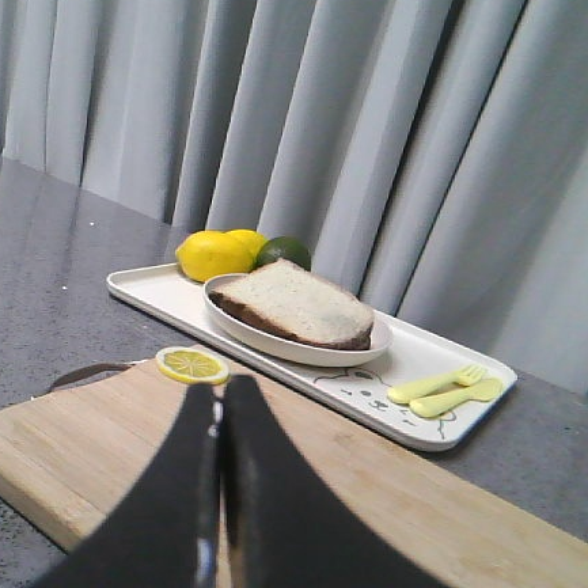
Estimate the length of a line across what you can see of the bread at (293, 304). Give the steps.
Actual size ≈ 14.1 cm
Opposite edges: (238, 278), (369, 341)
Apparent size = sqrt((369 - 238)^2 + (341 - 278)^2) = 145 px
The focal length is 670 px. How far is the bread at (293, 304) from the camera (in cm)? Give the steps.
Depth = focal length * actual size / apparent size = 670 * 14.1 / 145 = 65.2 cm
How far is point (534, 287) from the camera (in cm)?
78.8
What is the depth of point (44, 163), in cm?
121.2
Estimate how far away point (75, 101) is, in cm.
114.5
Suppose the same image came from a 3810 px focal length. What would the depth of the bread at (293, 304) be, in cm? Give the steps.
Depth = focal length * actual size / apparent size = 3810 * 14.1 / 145 = 370.5 cm
